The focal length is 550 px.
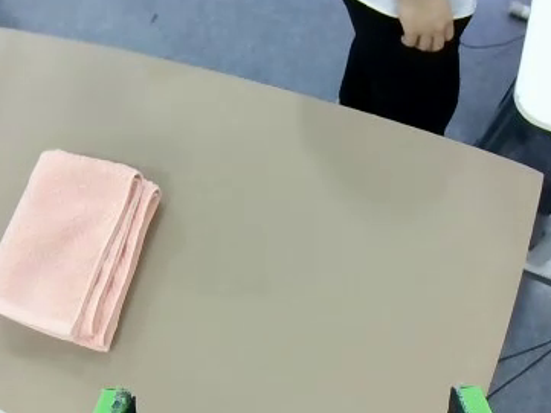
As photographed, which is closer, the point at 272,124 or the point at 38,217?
the point at 38,217

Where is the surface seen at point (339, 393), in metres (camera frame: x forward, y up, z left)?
(0.658, -0.233, -0.081)

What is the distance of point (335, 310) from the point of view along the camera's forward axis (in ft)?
2.29

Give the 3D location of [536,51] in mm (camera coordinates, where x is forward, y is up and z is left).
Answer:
(823, 265, -429)

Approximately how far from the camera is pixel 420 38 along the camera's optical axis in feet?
2.67

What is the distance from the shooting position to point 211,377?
0.68 meters

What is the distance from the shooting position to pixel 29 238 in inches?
28.24

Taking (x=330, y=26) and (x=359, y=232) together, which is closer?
(x=359, y=232)

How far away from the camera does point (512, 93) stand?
1542mm

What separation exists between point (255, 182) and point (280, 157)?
5.0 centimetres

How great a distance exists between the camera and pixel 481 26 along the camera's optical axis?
1936mm

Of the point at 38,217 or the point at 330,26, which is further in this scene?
the point at 330,26

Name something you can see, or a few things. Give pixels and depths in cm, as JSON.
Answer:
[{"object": "towel", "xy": [72, 249], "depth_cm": 70.2}]

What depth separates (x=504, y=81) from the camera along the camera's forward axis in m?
1.84

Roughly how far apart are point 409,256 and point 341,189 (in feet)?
0.43

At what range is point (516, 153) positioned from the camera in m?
1.46

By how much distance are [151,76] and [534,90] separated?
2.000 ft

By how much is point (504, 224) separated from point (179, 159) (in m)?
0.47
